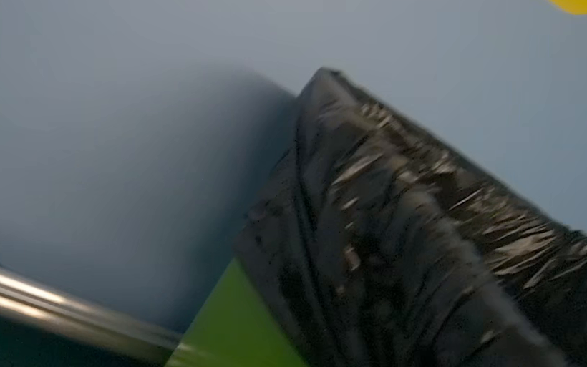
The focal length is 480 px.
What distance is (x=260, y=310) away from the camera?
29.9 cm

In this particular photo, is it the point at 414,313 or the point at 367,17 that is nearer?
the point at 414,313

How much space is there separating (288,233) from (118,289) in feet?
0.943

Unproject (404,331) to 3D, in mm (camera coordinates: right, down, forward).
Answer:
(39, 50, 182)

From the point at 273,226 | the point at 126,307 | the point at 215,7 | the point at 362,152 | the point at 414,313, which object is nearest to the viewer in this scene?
the point at 414,313

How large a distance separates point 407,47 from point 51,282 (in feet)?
1.226

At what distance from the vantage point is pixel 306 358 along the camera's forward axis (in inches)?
9.24

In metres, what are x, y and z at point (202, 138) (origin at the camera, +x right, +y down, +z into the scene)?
(-0.080, -0.036, 0.435)

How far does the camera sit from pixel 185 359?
36.9 centimetres

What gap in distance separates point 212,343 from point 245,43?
215 millimetres

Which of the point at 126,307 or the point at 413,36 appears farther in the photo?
the point at 126,307

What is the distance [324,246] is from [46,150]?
11.41 inches

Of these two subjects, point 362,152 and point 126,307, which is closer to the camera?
point 362,152

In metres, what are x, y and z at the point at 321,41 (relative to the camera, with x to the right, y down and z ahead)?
(0.015, -0.094, 0.419)

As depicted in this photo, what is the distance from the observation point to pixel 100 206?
0.437m

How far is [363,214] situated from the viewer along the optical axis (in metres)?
0.221

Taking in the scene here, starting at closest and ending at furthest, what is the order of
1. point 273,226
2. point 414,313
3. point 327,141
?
point 414,313 < point 327,141 < point 273,226

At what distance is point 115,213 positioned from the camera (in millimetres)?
444

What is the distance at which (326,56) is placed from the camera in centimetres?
42.7

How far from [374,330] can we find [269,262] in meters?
0.099

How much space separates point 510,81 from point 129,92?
311mm

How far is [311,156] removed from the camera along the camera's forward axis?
0.917ft

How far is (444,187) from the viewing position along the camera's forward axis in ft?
1.368
